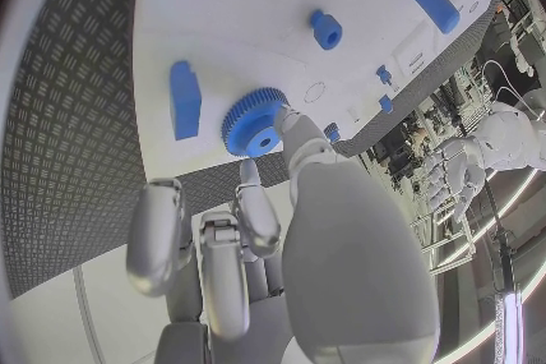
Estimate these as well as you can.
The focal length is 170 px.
Ranking the blue gear seen at (246, 129) and the blue block seen at (185, 96) by distance from the camera, which comes out farther?
Answer: The blue gear
From the image, estimate how long the blue block seen at (185, 96) really is. (Unit: cm)
Answer: 3.1 centimetres
Camera-to-blue bushing seen at (328, 32) range? (Unit: cm)
Answer: 6.9 centimetres
